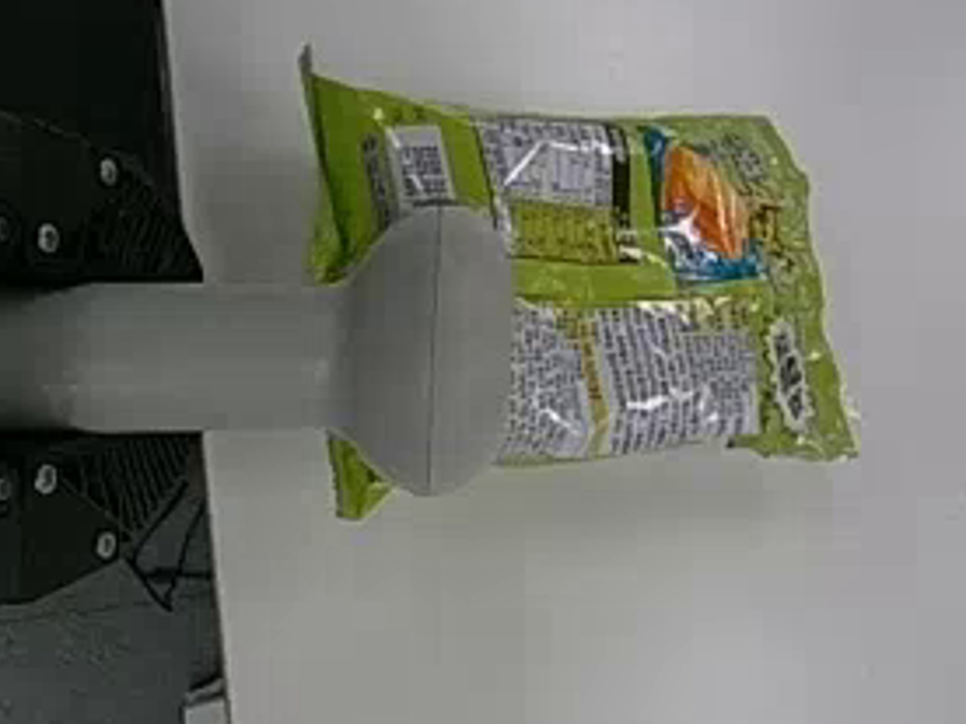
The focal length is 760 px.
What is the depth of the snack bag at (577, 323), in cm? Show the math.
Physical size: about 13.4 cm
Edges: (575, 120), (580, 460)
Apparent size = sqrt((580 - 575)^2 + (460 - 120)^2) = 340 px
Depth = focal length * physical size / apparent size = 760 * 13.4 / 340 = 30.0 cm
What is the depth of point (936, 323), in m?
0.421
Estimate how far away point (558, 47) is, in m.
0.374
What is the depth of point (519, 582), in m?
0.299
